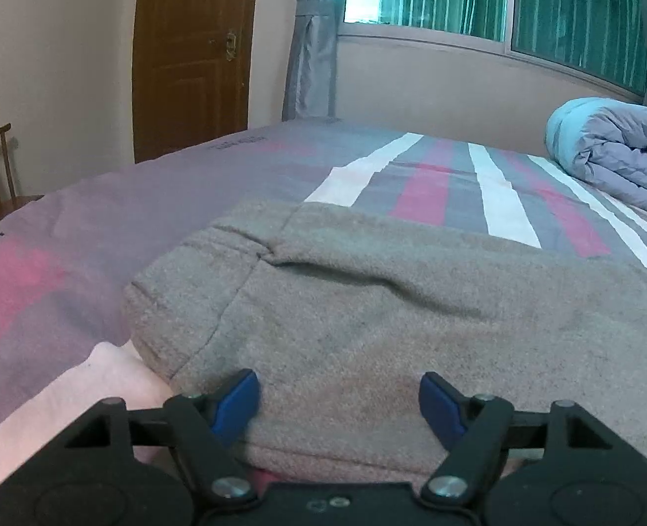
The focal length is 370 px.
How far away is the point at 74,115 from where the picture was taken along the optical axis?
158.6 centimetres

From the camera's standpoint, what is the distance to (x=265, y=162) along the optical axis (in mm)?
554

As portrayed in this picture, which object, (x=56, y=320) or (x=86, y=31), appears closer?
(x=56, y=320)

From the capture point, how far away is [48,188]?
155.0cm

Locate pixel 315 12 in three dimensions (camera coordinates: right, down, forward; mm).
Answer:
(-53, -1139, 1377)

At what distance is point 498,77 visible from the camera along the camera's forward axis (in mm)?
1403

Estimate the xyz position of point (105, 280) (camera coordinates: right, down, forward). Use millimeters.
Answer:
(-152, 9, 222)

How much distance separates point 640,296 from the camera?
0.20 meters

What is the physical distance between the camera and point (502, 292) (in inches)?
7.88

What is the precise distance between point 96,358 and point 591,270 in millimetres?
329

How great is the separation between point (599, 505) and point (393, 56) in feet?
5.89

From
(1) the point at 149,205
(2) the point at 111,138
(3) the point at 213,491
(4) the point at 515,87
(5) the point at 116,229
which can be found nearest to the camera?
(3) the point at 213,491

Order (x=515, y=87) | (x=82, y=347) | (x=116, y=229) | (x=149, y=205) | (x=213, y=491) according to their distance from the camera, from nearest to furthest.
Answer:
(x=213, y=491)
(x=82, y=347)
(x=116, y=229)
(x=149, y=205)
(x=515, y=87)

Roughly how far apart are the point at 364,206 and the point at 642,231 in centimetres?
47.6

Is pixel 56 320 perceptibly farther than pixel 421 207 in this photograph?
No

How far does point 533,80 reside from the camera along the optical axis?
53.35 inches

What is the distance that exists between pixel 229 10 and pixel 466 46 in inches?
47.15

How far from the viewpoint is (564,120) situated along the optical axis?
0.83 metres

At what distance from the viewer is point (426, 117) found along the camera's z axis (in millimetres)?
1566

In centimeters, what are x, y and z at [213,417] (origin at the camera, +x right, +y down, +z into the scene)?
(-3.3, 4.5, 9.8)

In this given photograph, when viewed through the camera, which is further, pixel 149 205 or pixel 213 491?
pixel 149 205

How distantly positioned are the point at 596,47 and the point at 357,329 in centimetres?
202.9

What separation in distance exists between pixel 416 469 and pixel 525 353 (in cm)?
9.3
